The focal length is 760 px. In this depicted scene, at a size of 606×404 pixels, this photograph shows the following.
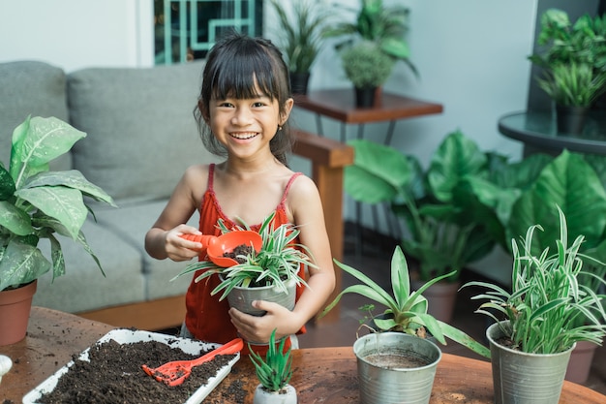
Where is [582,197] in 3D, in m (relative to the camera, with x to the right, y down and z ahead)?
(0.91, -0.02, 2.49)

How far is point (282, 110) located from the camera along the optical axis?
155 centimetres

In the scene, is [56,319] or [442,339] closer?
[442,339]

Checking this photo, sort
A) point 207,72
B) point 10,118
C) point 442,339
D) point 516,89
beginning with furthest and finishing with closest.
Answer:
point 516,89 > point 10,118 > point 207,72 > point 442,339

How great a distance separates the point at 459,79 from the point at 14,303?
8.50ft

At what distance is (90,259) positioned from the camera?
247cm

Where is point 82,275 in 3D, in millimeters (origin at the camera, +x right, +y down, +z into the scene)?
(-700, 234, 2428)

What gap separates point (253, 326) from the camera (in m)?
1.28

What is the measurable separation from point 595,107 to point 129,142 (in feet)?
6.40

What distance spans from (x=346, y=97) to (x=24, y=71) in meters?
1.53

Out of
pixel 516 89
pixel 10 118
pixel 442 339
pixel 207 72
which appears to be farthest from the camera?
pixel 516 89

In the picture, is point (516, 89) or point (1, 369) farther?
point (516, 89)

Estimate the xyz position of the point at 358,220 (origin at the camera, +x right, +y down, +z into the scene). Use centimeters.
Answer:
(30, 10, 407)

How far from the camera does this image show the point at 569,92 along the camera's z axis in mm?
2758

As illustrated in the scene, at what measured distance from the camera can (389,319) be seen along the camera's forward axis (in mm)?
1276

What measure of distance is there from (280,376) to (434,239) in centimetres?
222

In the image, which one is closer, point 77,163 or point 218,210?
point 218,210

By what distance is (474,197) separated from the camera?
9.59 feet

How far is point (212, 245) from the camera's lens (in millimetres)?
1327

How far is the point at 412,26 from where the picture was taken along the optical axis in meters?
3.82

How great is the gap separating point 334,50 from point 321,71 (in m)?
0.13

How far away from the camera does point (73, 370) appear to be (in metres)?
1.27

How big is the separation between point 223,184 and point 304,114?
259 centimetres
